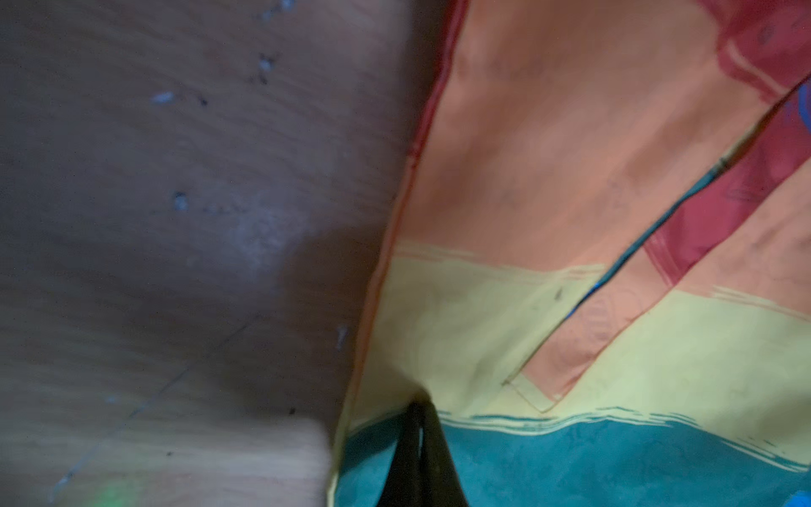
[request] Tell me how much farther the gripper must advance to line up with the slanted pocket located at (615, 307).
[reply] Looks like 1.3 centimetres.
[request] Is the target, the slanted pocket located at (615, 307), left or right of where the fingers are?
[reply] Right for the slanted pocket located at (615, 307).
